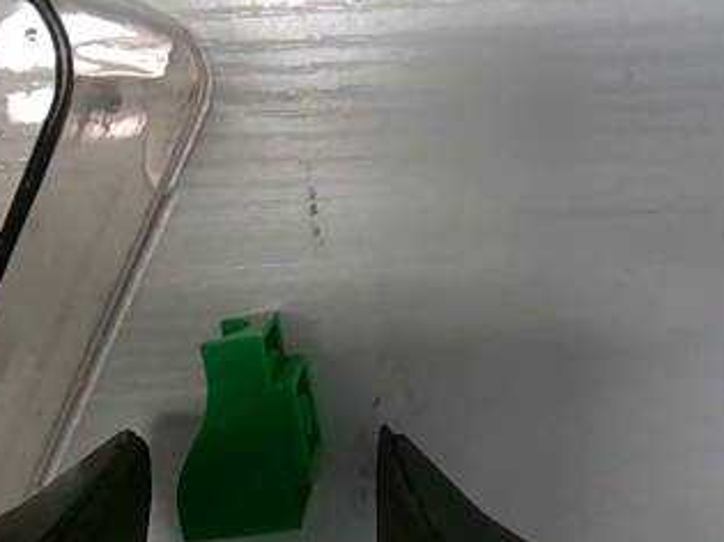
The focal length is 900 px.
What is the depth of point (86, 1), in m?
0.136
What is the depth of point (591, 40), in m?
0.129
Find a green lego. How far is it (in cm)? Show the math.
Position in the image: (249, 469)
Opposite edges: (237, 537), (275, 312)
Apparent size = sqrt((275 - 237)^2 + (537 - 312)^2) = 228 px
Physical size ≈ 3.5 cm
Distance = focal length * physical size / apparent size = 900 * 3.5 / 228 = 13.8 cm
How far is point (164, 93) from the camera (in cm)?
13.8
